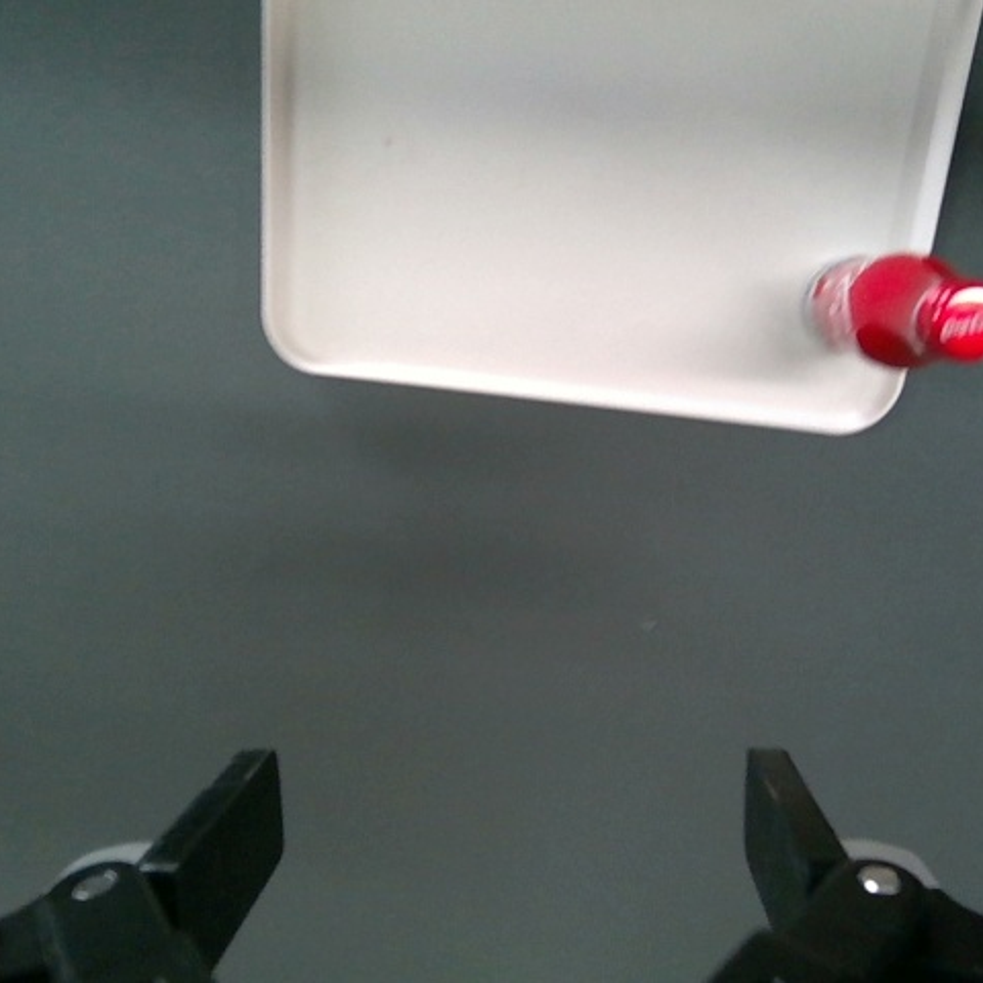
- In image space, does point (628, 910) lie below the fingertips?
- Yes.
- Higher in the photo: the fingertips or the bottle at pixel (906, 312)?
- The bottle at pixel (906, 312) is higher in the photo.
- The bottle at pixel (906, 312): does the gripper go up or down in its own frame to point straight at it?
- It's up.
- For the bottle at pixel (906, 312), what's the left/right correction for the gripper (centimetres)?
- My estimate is 15.0 centimetres to the right.
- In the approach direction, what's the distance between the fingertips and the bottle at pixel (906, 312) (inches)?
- About 6.9 inches, forward only.
